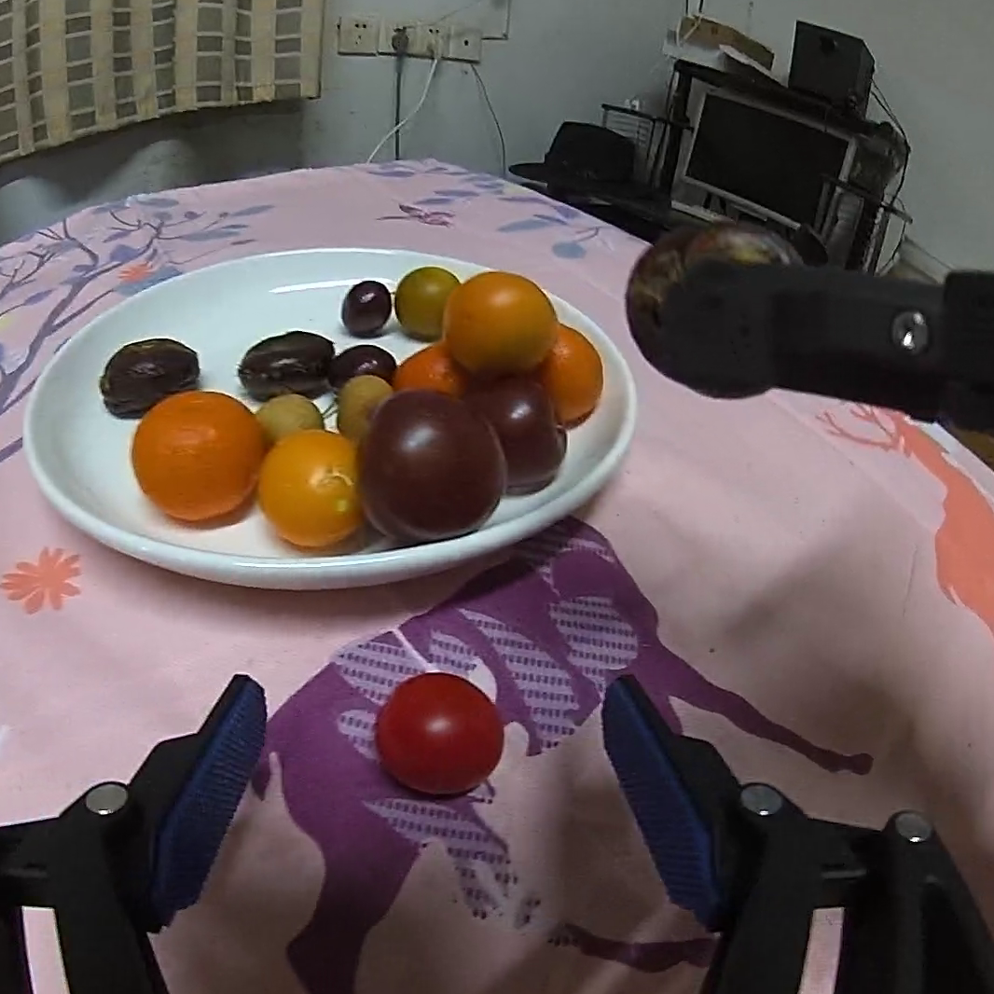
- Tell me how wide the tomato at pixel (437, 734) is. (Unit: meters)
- 0.031 m.
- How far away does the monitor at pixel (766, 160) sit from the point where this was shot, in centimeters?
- 98.5 cm.
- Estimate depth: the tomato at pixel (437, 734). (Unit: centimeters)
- 12.6 cm.
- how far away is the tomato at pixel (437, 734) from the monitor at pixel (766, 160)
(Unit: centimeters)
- 151.9 cm.
